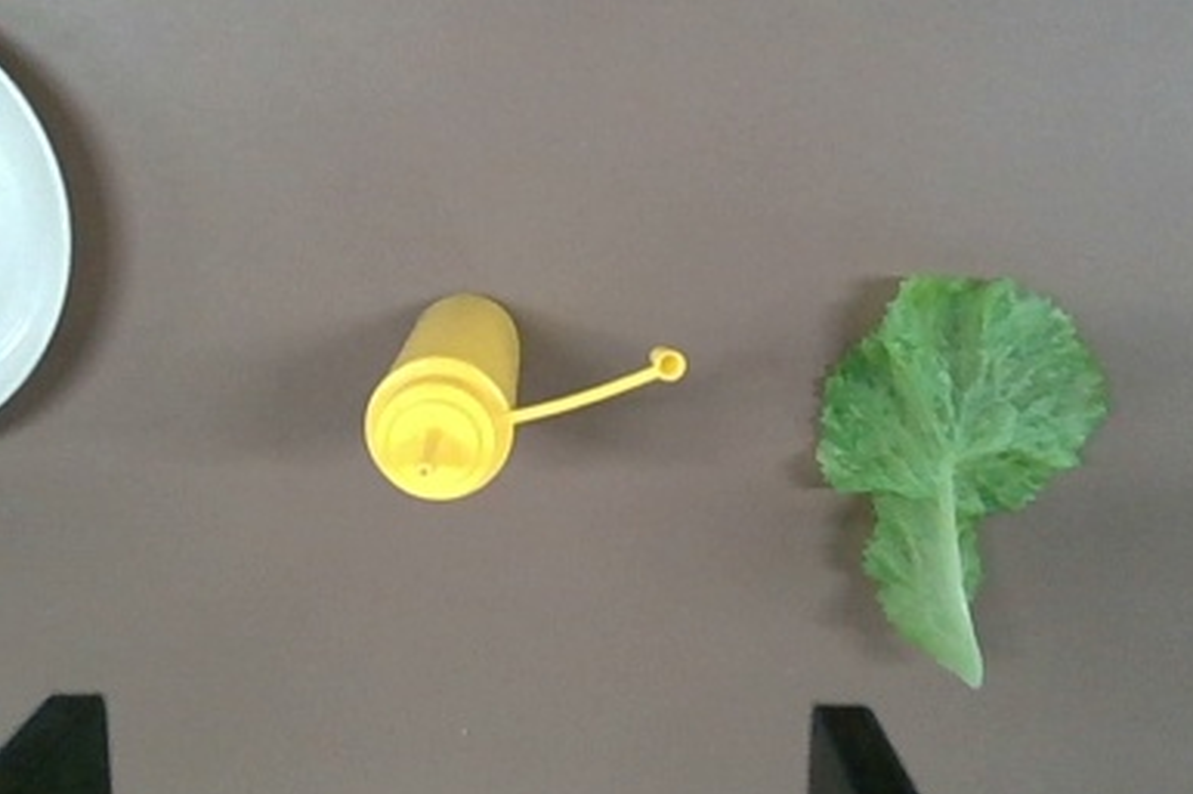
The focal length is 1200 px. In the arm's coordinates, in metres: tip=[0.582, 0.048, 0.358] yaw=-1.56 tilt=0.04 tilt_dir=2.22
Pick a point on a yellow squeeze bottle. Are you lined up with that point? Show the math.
Yellow squeeze bottle: at (440, 415)
Spot straight below the gripper: (545, 316)
Error right in the picture ≈ -0.029 m
Error up in the picture ≈ -0.007 m
Picture right, in the arm's axes = (cos(yaw), sin(yaw)) = (cos(-1.56), sin(-1.56)) = (0.011, -1.000)
Picture up, in the arm's axes = (-sin(yaw), cos(yaw)) = (1.000, 0.011)
Move = error right × picture right + error up × picture up = -0.029 × (0.011, -1.000) + (-0.007) × (1.000, 0.011) = (-0.007, 0.029) m
New position = tip + move = (0.582, 0.048) + (-0.007, 0.029) = (0.575, 0.077) m
Distance to move = √((-0.007)² + 0.029²) = 0.030 m
Lined up (within 0.02 m)? 0.030 ≥ 0.02, so no
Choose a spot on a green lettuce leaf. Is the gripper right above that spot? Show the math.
Green lettuce leaf: at (968, 397)
Spot straight below the gripper: (545, 316)
Error right in the picture ≈ 0.178 m
Error up in the picture ≈ -0.034 m
Picture right, in the arm's axes = (cos(yaw), sin(yaw)) = (cos(-1.56), sin(-1.56)) = (0.011, -1.000)
Picture up, in the arm's axes = (-sin(yaw), cos(yaw)) = (1.000, 0.011)
Move = error right × picture right + error up × picture up = 0.178 × (0.011, -1.000) + (-0.034) × (1.000, 0.011) = (-0.032, -0.178) m
New position = tip + move = (0.582, 0.048) + (-0.032, -0.178) = (0.550, -0.130) m
Distance to move = √((-0.032)² + (-0.178)²) = 0.181 m
Lined up (within 0.02 m)? 0.181 ≥ 0.02, so no
